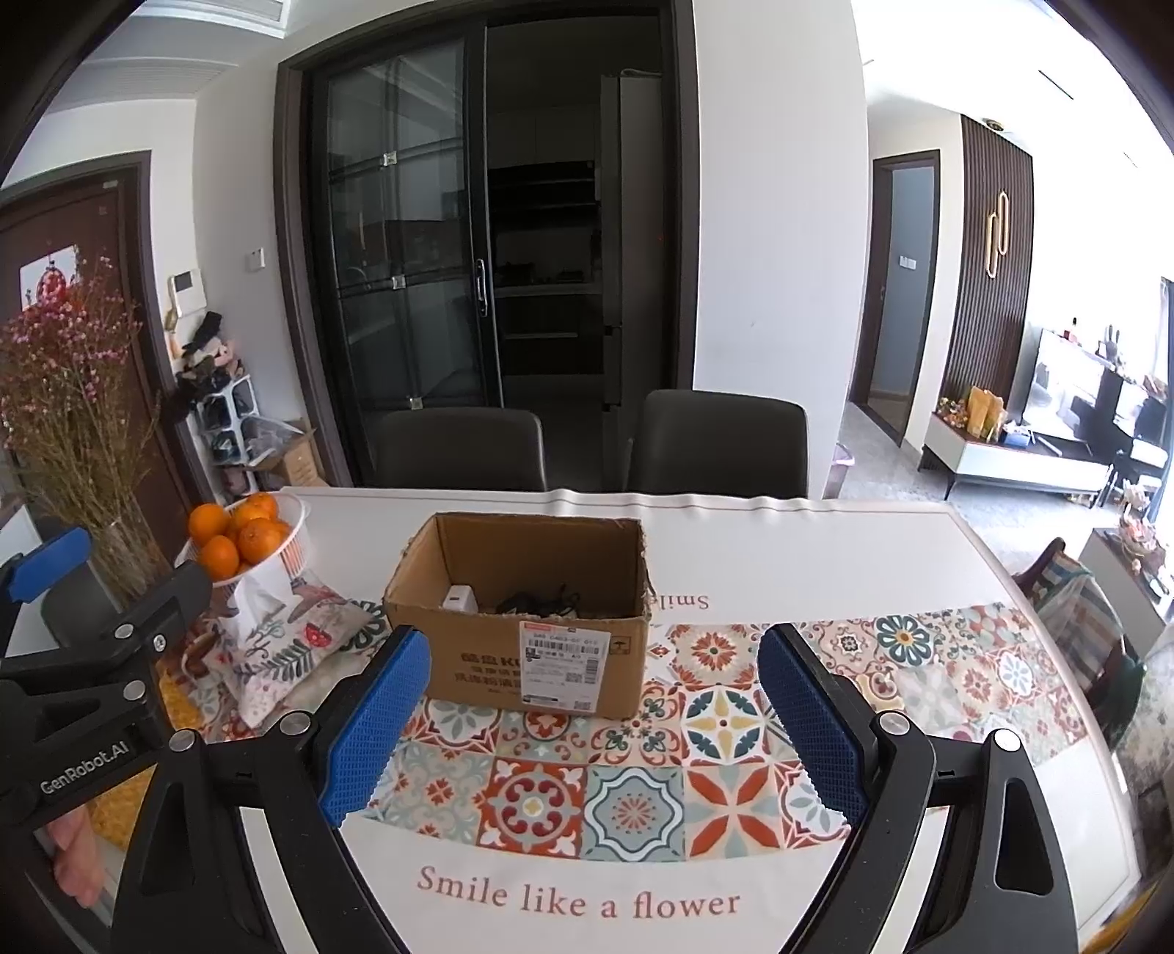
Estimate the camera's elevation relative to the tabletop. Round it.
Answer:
43 cm
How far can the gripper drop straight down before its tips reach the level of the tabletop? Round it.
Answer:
33 cm
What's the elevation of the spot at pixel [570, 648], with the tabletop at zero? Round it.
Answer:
12 cm
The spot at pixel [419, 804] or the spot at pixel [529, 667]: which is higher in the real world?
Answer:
the spot at pixel [529, 667]
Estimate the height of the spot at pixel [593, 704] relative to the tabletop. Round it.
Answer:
3 cm
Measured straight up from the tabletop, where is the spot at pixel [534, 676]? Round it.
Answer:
8 cm
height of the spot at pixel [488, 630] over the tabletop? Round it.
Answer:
14 cm
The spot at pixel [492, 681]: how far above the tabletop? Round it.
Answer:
6 cm
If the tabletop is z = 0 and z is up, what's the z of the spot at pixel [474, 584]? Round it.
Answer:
5 cm
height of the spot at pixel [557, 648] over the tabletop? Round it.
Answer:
12 cm
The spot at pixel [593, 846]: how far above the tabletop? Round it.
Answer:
0 cm
